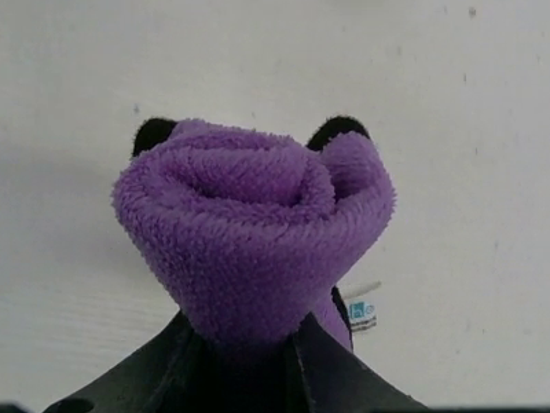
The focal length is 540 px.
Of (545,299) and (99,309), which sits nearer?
(99,309)

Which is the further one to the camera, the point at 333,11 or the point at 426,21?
the point at 426,21

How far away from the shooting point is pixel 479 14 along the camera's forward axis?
37.7 centimetres

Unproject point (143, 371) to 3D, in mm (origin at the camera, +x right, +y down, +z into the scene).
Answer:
(-21, 27, 87)

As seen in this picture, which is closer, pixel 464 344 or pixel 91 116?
pixel 91 116

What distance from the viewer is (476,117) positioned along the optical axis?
384 millimetres

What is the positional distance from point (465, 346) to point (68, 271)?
28.8 cm

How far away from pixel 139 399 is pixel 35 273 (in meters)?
0.241

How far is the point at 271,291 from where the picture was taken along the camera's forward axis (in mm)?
95

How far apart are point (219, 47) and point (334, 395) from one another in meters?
0.269

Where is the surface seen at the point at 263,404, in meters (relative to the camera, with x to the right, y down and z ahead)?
(-0.002, 0.040, 0.110)

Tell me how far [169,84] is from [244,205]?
22.7cm

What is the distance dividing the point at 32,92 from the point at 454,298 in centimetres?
31.1

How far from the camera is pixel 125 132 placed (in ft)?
0.979

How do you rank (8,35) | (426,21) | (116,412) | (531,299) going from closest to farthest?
(116,412)
(8,35)
(426,21)
(531,299)

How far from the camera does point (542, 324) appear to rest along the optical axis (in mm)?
430

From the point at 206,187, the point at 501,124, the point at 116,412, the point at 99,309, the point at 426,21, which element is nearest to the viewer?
the point at 116,412

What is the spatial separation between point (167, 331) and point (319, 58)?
0.859 ft

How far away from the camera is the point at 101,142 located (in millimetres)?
294

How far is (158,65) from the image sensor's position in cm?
30.1

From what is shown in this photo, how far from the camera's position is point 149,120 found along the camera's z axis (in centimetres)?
29.3

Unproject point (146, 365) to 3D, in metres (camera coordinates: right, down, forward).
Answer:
(-0.021, 0.026, 0.089)

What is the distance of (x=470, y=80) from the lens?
0.380 meters
